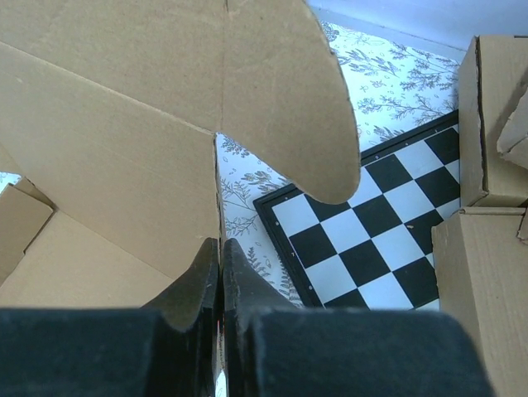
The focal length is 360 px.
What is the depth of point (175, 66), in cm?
11.5
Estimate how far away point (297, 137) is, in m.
0.11
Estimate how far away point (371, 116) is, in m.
0.42
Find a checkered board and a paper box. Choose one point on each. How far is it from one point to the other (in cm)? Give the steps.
Checkered board: at (355, 244), depth ≈ 34.5 cm
Paper box: at (504, 57), depth ≈ 34.5 cm
Gap in the image plane ≈ 23.3 cm
Depth gap = 34.5 - 34.5 = 0.0 cm
Straight-line distance = √(gap in the image plane² + depth gap²) = √(23.3² + 0.0²) = 23.3 cm
